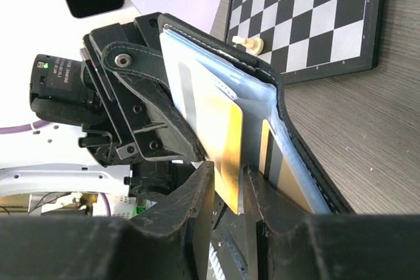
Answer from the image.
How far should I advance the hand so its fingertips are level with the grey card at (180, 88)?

3.4 centimetres

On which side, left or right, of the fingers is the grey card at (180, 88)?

Left

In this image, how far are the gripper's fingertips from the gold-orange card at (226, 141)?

1.9 centimetres

